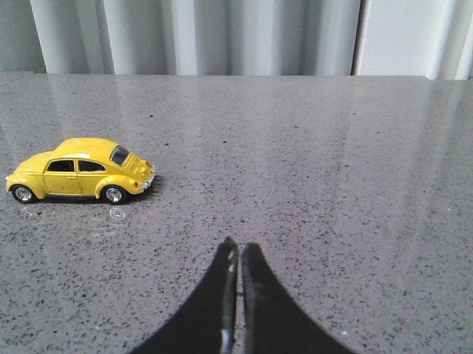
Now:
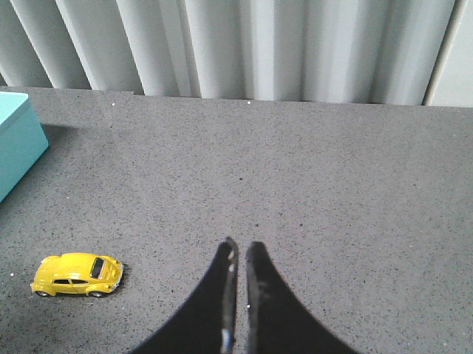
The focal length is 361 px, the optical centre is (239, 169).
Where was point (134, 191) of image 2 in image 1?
[3, 125]
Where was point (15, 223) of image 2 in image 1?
out of view
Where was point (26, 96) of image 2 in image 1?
out of view
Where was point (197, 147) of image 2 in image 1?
[101, 98]
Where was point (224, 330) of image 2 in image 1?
on the gripper
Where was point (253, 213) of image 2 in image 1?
[164, 137]
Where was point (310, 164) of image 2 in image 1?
[237, 106]
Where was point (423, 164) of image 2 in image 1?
[359, 104]
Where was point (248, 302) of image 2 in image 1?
on the gripper
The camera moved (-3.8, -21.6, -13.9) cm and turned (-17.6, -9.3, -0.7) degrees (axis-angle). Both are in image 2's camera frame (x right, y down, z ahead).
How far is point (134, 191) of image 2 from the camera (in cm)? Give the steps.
Same point in image 1: (3, 125)
Lens distortion: small
Without the rotation = (3, 125) rotated by (17.6, 9.3, 0.7) degrees = (65, 11)
Parallax in y = 11 − 191 = -180 px
Pixels from centre = 11 − 169 = -158 px
Depth = (focal length × move down − pixels from centre × move ahead) / parallax = (361 × (-21.6) − (-158) × (-13.9)) / (-180) = (-7797.6 − 2196.2) / (-180) = -9993.8 / (-180) = 55.5 cm
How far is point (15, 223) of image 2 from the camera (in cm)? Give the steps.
Same point in image 1: out of view, so can't triangulate
Depth ≈ 53.2 cm
